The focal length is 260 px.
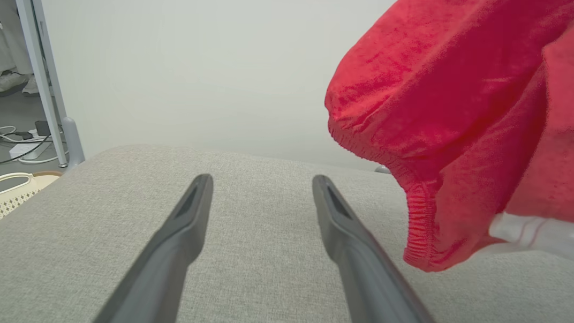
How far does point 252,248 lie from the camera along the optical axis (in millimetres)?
262

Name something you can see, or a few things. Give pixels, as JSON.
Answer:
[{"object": "garment", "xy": [469, 113]}]

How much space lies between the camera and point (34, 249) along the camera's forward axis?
0.23 meters

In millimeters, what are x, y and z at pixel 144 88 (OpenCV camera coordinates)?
(-388, -200, 693)

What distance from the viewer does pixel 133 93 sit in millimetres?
703

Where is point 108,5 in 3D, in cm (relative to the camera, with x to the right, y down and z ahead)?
(-42.9, -37.7, 59.8)

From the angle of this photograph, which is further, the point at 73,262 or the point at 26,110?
the point at 26,110

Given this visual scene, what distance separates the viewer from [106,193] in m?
0.31

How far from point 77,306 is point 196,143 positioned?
60.2 centimetres

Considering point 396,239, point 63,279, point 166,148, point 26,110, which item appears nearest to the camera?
point 63,279

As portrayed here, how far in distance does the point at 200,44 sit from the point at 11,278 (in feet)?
1.91

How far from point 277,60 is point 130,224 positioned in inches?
20.03

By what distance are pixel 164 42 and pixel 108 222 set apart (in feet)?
1.73

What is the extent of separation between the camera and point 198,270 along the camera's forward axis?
9.13 inches

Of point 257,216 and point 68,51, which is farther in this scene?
point 68,51

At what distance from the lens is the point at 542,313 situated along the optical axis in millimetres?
240

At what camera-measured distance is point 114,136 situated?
2.541ft

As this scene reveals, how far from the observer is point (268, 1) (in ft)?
1.92
